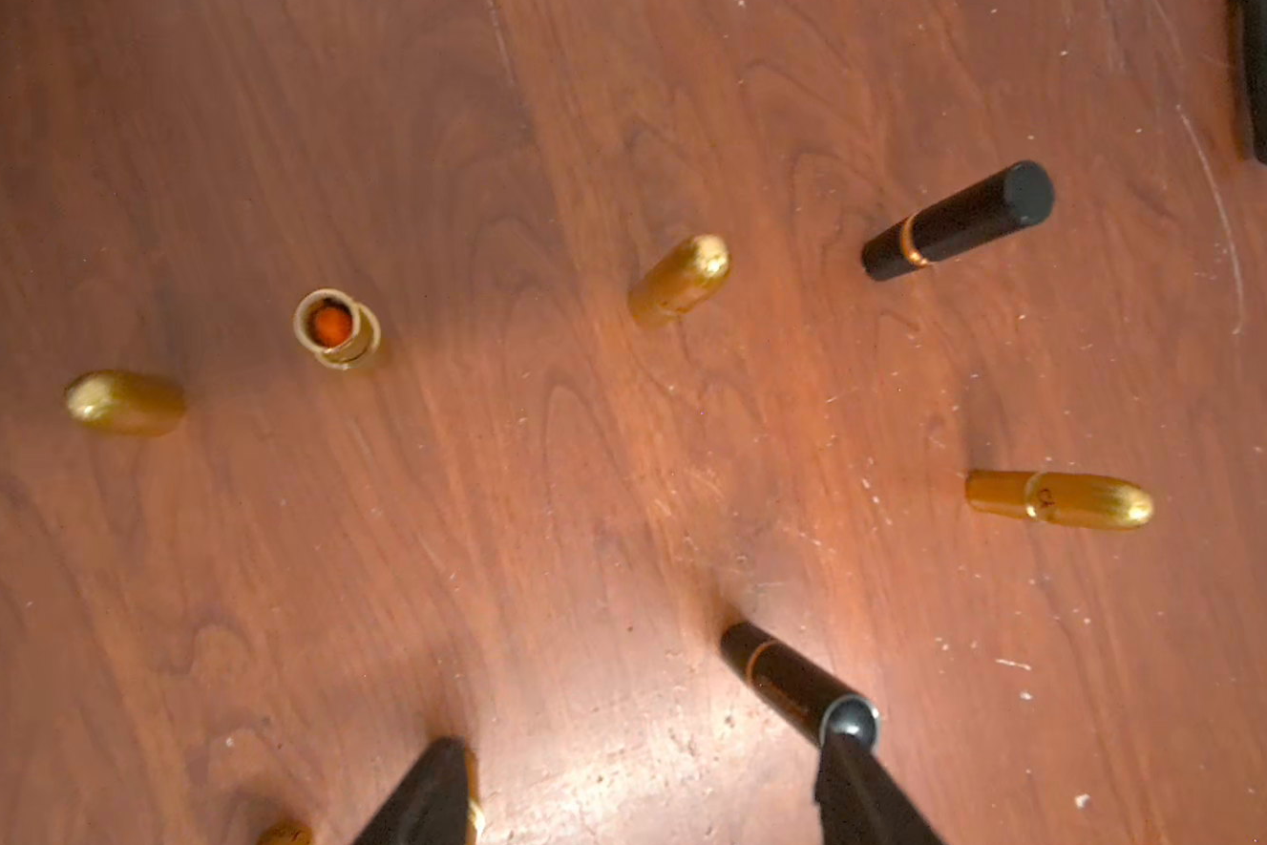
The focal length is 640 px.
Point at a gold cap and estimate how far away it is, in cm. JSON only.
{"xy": [1055, 497], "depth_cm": 24.9}
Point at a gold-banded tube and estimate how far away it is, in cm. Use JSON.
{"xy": [119, 402], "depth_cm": 18.5}
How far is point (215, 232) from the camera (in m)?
0.223
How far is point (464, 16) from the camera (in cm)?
24.7
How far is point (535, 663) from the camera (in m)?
0.241
